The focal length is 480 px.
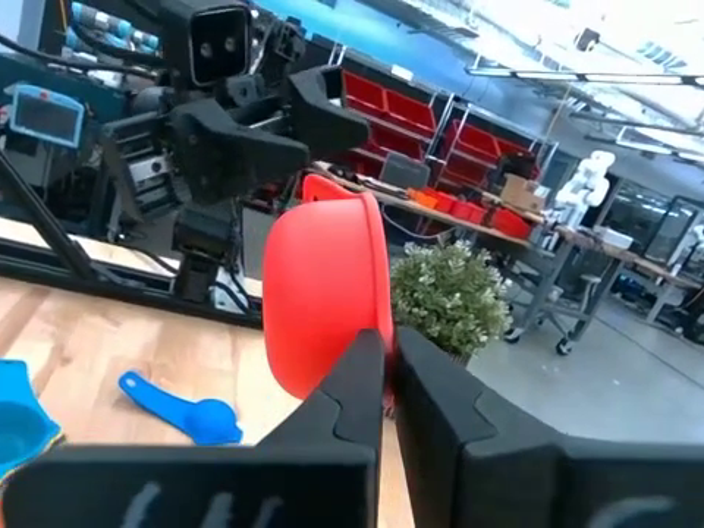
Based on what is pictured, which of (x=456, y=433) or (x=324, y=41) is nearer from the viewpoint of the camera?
(x=456, y=433)

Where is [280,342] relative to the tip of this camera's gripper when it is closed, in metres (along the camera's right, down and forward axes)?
(-0.024, 0.000, 0.006)

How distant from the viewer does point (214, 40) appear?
0.947 feet

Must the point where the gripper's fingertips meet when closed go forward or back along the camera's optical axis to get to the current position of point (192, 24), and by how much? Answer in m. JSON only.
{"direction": "forward", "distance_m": 0.165}

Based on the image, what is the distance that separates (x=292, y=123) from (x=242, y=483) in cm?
30.7

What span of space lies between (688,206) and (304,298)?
5861 millimetres

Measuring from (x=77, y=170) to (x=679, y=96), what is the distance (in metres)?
5.263

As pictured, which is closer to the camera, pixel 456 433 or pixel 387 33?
pixel 456 433

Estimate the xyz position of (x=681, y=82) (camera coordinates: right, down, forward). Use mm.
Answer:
(3002, -1653, 4414)

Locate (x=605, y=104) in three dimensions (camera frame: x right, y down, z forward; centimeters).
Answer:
(258.2, -162.6, 492.3)

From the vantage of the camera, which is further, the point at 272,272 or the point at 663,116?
the point at 663,116

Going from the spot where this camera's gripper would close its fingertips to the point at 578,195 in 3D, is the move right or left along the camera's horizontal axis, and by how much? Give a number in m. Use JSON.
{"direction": "right", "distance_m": 1.601}

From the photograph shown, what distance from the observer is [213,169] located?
10.56 inches

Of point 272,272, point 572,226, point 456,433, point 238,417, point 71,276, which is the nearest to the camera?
point 456,433

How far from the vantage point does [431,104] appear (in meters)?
4.528

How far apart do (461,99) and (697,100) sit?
7.428 feet

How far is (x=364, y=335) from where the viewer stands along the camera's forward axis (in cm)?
10.1

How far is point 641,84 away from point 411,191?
2.842 m

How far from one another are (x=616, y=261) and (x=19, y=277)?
13.161 feet

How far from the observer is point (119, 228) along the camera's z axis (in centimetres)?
263.8

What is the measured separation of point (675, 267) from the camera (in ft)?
16.306

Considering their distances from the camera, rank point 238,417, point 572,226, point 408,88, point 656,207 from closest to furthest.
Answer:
1. point 238,417
2. point 572,226
3. point 408,88
4. point 656,207

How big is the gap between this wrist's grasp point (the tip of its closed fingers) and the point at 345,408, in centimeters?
4.3

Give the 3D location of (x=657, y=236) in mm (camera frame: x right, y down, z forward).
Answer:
(3135, -277, 4957)

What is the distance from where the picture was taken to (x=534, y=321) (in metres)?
3.912

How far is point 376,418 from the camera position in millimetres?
65

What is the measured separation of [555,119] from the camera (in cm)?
495.1
